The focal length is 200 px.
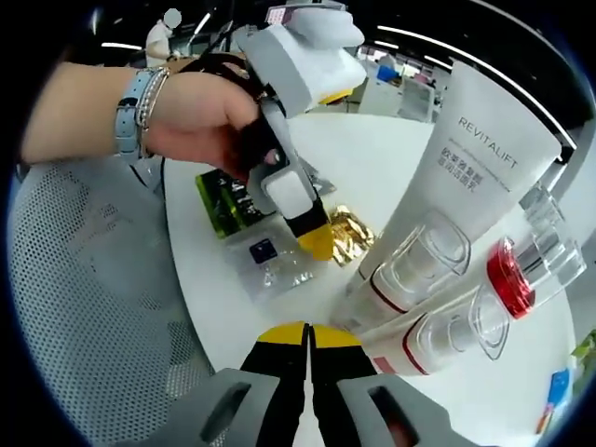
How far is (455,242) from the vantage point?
0.066 meters

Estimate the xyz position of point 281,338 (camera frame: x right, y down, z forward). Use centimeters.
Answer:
(-1.4, 5.0, 8.4)

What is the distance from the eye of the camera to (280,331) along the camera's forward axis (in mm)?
89

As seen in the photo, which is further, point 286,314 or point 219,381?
point 286,314

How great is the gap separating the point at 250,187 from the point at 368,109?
116.99 inches

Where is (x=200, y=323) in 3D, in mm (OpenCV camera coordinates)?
(-91, 75, 132)

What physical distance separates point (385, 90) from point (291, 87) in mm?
2767

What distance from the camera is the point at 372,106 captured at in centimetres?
226.3

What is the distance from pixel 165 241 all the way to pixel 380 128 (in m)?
0.552

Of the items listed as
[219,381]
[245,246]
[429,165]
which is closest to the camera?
[219,381]

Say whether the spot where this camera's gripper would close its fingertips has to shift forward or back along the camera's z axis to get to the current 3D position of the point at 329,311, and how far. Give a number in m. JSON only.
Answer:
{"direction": "forward", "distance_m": 0.033}

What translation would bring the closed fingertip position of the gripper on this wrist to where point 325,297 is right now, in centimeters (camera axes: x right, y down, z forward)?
(0.2, 0.2, 4.1)

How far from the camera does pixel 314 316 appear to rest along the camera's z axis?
0.156 m

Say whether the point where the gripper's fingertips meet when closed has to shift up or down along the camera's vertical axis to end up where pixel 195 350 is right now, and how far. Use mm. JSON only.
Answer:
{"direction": "down", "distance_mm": 40}

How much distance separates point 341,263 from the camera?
7.52 inches

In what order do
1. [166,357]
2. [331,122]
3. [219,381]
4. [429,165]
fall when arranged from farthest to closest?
[331,122] → [166,357] → [429,165] → [219,381]

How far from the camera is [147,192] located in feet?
0.649

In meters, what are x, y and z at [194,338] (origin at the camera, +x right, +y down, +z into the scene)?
(-0.096, 0.087, 0.125)

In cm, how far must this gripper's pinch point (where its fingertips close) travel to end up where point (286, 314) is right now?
4.2

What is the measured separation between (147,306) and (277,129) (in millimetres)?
181

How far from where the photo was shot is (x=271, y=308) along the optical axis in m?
0.154

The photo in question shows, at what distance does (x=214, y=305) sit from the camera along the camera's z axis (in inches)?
5.72

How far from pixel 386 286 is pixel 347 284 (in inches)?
3.69

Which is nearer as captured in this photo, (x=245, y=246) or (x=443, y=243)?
(x=443, y=243)

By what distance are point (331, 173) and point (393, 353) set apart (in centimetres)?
24.9

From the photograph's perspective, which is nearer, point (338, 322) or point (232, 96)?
point (232, 96)

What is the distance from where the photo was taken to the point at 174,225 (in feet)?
0.599
